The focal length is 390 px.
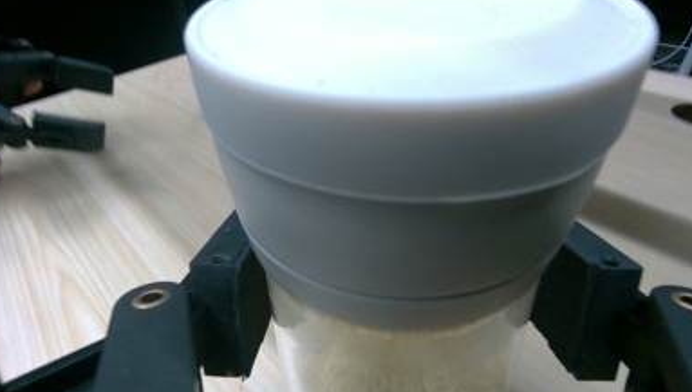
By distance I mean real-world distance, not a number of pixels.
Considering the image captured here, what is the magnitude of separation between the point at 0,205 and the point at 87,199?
0.069 metres

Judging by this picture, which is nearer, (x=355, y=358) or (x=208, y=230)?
(x=355, y=358)

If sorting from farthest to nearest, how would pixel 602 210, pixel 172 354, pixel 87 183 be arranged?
1. pixel 87 183
2. pixel 602 210
3. pixel 172 354

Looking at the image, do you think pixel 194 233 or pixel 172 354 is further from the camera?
pixel 194 233

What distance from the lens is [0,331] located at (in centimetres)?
21.2

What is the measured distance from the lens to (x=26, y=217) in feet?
0.939

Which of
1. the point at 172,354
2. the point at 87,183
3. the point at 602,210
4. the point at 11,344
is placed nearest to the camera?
the point at 172,354

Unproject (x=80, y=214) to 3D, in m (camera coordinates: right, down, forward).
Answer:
(-0.188, 0.013, 0.282)

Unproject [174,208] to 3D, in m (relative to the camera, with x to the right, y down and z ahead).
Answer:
(-0.119, 0.009, 0.277)

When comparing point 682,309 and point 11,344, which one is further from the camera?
point 11,344

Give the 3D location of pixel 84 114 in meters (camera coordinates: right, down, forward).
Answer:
(-0.269, -0.084, 0.409)

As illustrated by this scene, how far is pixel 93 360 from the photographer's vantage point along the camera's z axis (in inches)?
2.58

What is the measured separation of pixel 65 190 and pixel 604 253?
352 millimetres

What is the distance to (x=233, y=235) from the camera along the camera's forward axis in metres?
0.080

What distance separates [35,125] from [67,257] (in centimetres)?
10.5

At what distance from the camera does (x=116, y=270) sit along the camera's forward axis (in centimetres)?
23.8

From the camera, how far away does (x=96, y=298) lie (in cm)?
22.3

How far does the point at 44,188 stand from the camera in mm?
311

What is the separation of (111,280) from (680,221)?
33.4 centimetres

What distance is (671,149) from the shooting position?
278 mm

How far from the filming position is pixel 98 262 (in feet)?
0.803

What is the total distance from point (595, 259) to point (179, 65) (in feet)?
1.754

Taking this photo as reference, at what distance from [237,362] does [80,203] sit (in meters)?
0.281
